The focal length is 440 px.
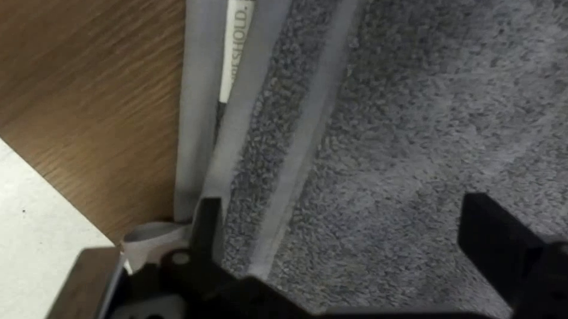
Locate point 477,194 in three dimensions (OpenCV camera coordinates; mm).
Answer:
(66, 12, 153)

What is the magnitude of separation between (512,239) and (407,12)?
0.297ft

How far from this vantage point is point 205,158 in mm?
194

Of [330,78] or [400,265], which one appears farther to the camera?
[400,265]

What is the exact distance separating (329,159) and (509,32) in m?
0.08

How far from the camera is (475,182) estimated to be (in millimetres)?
195

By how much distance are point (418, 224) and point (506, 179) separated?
1.67 inches

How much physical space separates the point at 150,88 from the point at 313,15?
0.07 metres

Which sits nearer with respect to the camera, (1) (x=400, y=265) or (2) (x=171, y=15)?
(2) (x=171, y=15)

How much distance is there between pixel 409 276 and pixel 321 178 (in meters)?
0.07

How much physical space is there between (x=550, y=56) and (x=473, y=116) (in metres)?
0.04

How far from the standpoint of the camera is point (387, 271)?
218 mm

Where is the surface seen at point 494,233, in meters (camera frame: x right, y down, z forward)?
(0.064, 0.023, 0.136)

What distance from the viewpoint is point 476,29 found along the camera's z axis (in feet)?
0.56

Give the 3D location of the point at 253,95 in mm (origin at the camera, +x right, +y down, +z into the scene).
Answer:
(-13, -26, 179)

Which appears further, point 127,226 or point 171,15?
point 127,226

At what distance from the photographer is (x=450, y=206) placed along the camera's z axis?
0.20 metres

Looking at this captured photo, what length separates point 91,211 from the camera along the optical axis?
0.20m

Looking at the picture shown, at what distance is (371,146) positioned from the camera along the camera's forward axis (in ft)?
0.61

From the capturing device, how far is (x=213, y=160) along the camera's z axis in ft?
0.62

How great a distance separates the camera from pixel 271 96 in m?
0.18
